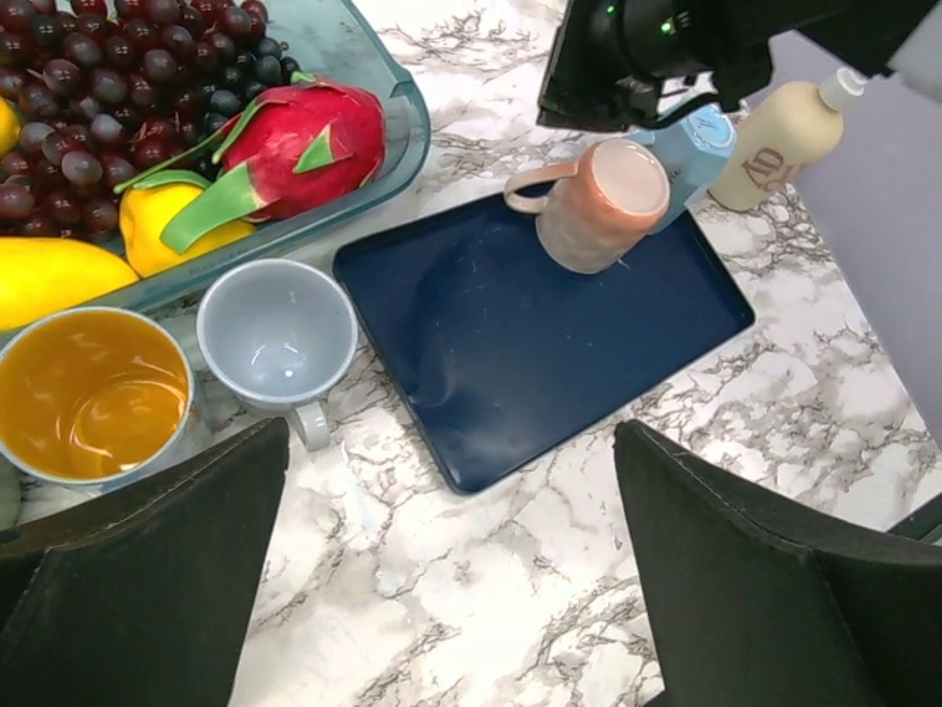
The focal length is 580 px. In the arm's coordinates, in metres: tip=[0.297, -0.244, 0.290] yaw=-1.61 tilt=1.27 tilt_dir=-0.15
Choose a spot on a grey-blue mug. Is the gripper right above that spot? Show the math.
Grey-blue mug: at (277, 332)
Going straight down, the gripper lands at: (331, 529)
Offset right in the picture ≈ -0.051 m
Offset up in the picture ≈ 0.120 m
Picture right, in the arm's axes = (cos(yaw), sin(yaw)) = (cos(-1.61), sin(-1.61)) = (-0.039, -0.999)
Picture up, in the arm's axes = (-sin(yaw), cos(yaw)) = (0.999, -0.039)
Move = offset right * picture right + offset up * picture up = -0.051 * (-0.039, -0.999) + 0.120 * (0.999, -0.039) = (0.122, 0.046) m
Target = tip + move = (0.297, -0.244) + (0.122, 0.046) = (0.419, -0.198) m
Distance to move = sqrt(0.122^2 + 0.046^2) = 0.130 m
Lined up (within 0.02 m)? 0.130 >= 0.02, so no
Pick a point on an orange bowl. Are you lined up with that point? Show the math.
Orange bowl: at (89, 389)
Going straight down, the gripper lands at: (331, 529)
Offset right in the picture ≈ -0.152 m
Offset up in the picture ≈ 0.072 m
Picture right, in the arm's axes = (cos(yaw), sin(yaw)) = (cos(-1.61), sin(-1.61)) = (-0.039, -0.999)
Picture up, in the arm's axes = (-sin(yaw), cos(yaw)) = (0.999, -0.039)
Move = offset right * picture right + offset up * picture up = -0.152 * (-0.039, -0.999) + 0.072 * (0.999, -0.039) = (0.078, 0.149) m
Target = tip + move = (0.297, -0.244) + (0.078, 0.149) = (0.375, -0.095) m
Distance to move = sqrt(0.078^2 + 0.149^2) = 0.168 m
Lined up (within 0.02 m)? 0.168 >= 0.02, so no
